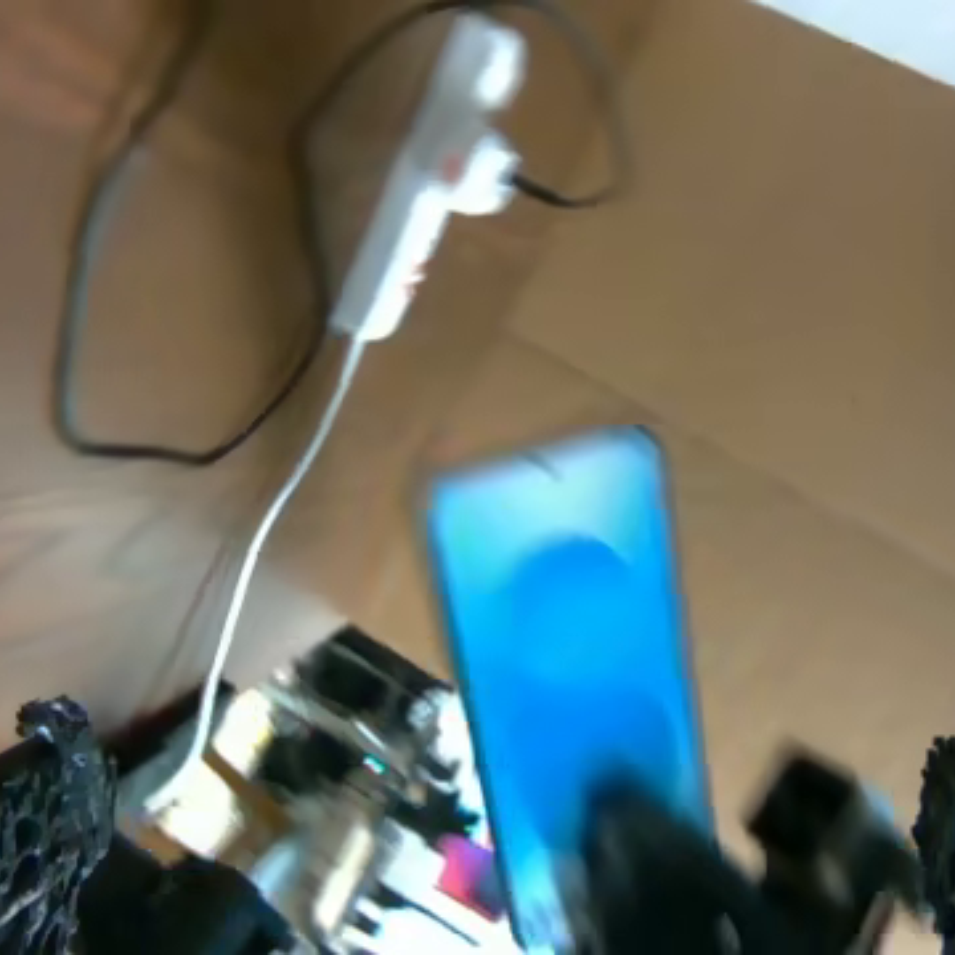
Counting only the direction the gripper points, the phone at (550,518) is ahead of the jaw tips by 14.4 cm.
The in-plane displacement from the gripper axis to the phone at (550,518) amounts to 0.9 cm right and 4.5 cm down.
